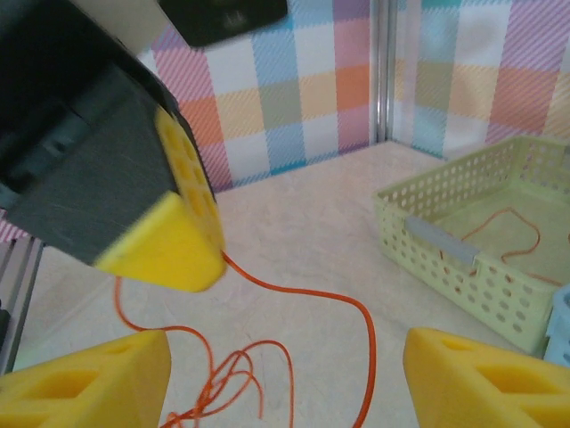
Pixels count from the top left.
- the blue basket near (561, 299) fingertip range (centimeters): 24.6
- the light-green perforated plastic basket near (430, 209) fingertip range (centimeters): 42.7
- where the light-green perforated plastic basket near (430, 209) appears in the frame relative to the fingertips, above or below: above
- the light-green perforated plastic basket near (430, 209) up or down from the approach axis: down
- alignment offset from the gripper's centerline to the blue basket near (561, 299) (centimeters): right: 19.4 and down: 8.7
